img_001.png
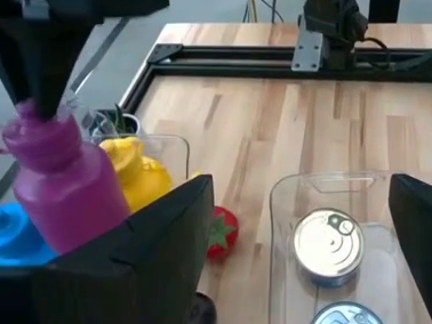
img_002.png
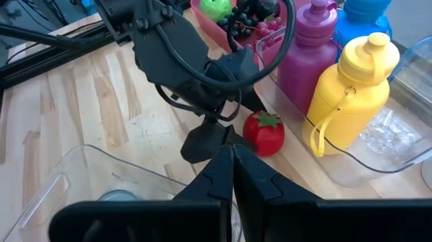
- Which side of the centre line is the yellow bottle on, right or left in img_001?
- Left.
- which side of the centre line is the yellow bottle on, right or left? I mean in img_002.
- Right.
